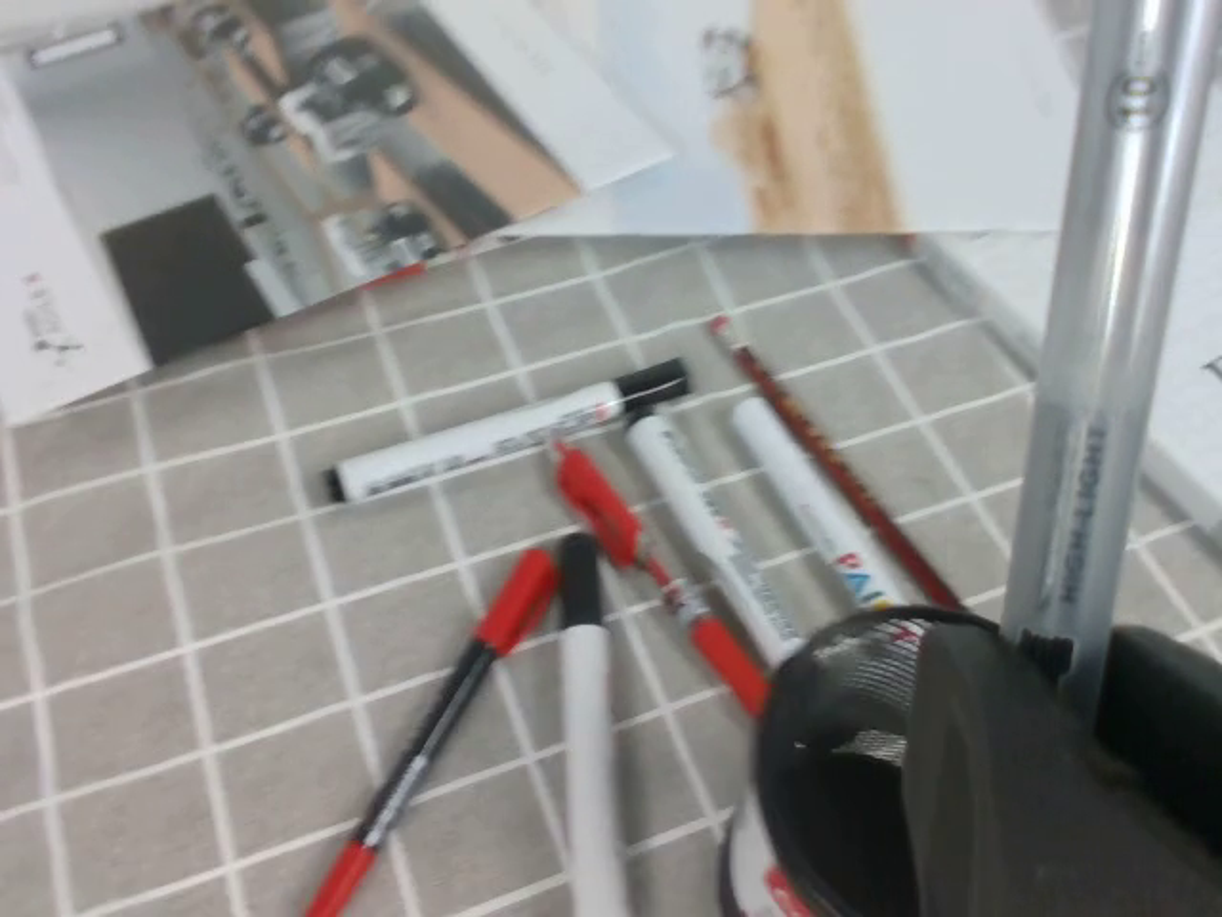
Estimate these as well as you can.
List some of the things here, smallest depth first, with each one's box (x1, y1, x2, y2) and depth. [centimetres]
1. black mesh pen holder: [754, 606, 995, 917]; 31.0 cm
2. white marker: [559, 533, 630, 917]; 34.5 cm
3. red pen: [307, 548, 558, 917]; 40.2 cm
4. red pen: [552, 439, 769, 716]; 41.9 cm
5. white marker: [327, 359, 689, 502]; 42.5 cm
6. white marker: [731, 397, 901, 609]; 42.7 cm
7. white marker: [626, 411, 802, 667]; 43.2 cm

